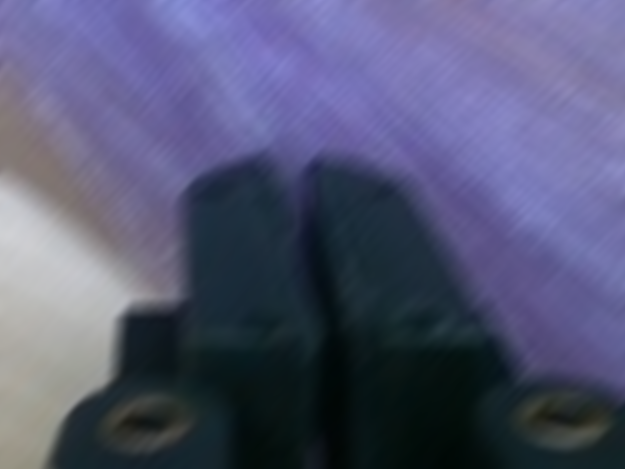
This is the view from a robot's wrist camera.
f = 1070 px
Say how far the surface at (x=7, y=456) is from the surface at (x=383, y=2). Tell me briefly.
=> Just about 6.3 cm.
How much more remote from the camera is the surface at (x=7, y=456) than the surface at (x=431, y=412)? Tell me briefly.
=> Approximately 3.3 cm.
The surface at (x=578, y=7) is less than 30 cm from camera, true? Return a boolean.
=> true
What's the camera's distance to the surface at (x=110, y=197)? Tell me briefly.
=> Roughly 10.3 cm from the viewpoint.
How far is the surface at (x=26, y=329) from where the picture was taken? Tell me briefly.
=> Somewhere near 11.3 cm.
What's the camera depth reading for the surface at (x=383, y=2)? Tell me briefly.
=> 11.8 cm from the camera.
